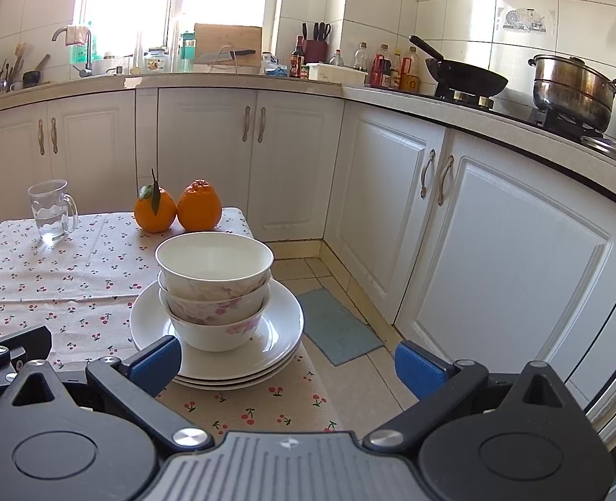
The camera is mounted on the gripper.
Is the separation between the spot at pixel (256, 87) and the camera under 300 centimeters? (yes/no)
yes

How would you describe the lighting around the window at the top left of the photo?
The window is very bright and overexposed, while the rest of the kitchen is clearly lit.

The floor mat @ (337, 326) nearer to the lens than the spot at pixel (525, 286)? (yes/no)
no

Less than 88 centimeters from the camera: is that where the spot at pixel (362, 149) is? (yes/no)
no

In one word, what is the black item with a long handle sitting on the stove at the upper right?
Pan

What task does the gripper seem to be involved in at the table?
Handling or stacking dishes

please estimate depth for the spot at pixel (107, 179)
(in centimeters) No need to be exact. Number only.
112

